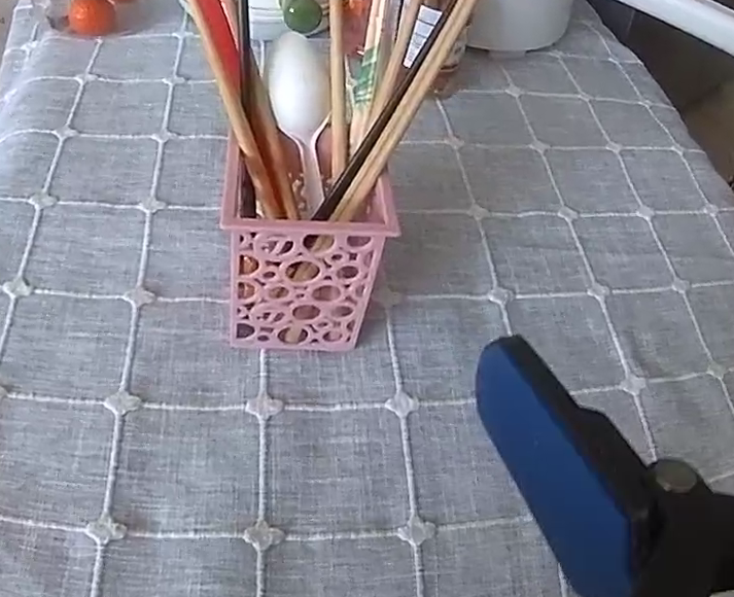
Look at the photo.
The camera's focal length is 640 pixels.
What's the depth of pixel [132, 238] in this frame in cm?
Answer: roughly 36.2 cm
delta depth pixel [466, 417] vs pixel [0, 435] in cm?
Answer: roughly 5.9 cm
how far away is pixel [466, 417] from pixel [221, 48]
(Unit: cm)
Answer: roughly 22.5 cm
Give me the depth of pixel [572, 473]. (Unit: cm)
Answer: roughly 8.8 cm
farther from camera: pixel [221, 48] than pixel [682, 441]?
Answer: no
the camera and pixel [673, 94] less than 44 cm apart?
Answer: no
